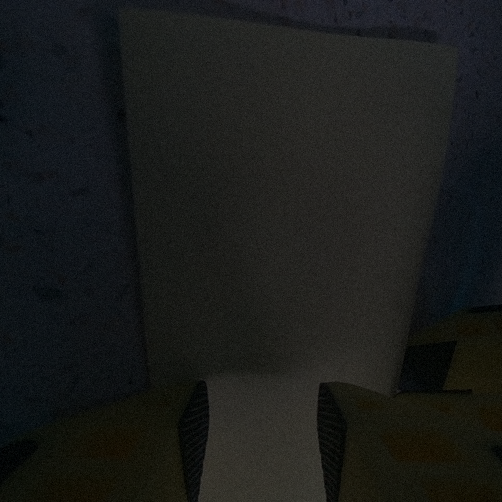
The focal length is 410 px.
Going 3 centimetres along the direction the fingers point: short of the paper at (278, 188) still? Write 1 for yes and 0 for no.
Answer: 0
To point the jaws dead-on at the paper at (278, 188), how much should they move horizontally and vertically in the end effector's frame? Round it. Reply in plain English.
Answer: The horizontal and vertical correction to target the paper at (278, 188) is 0 centimetres to the right and 4 centimetres up.
